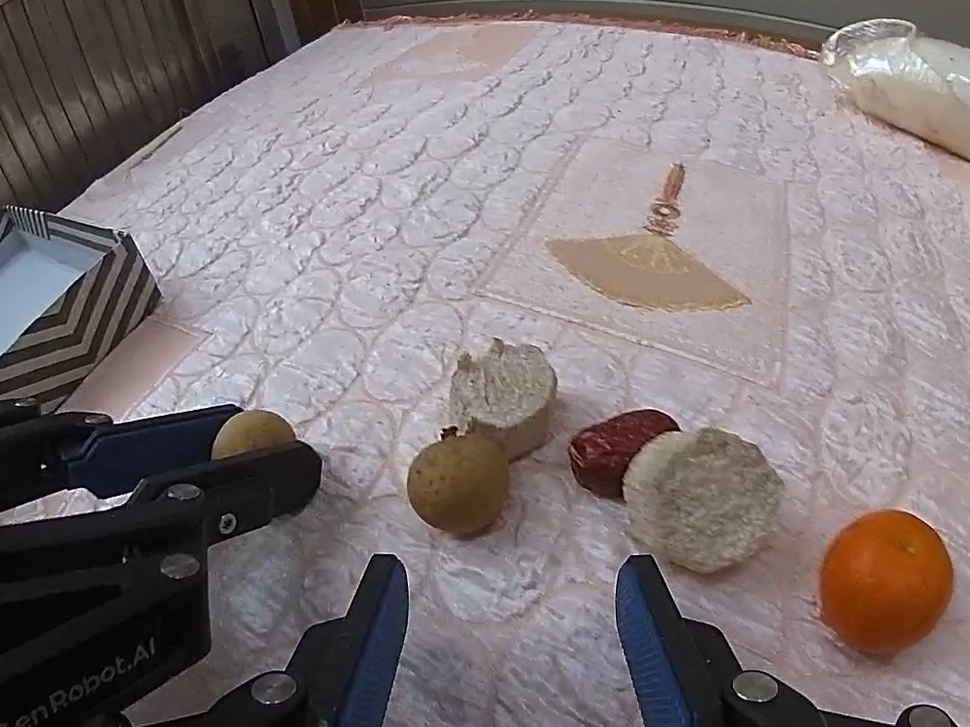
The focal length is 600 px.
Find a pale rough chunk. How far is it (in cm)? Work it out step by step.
Pixel: (705, 496)
Edge pixels: (674, 561), (730, 433)
Size in the image = √((730 - 674)² + (561 - 433)²) = 140 px
True size ≈ 3.0 cm
Depth = focal length × true size / size in the image = 600 × 3.0 / 140 = 12.9 cm
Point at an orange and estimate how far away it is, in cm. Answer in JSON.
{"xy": [884, 592], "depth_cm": 10.1}
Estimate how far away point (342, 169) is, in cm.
28.3
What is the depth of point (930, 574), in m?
0.098
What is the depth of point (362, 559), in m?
0.145
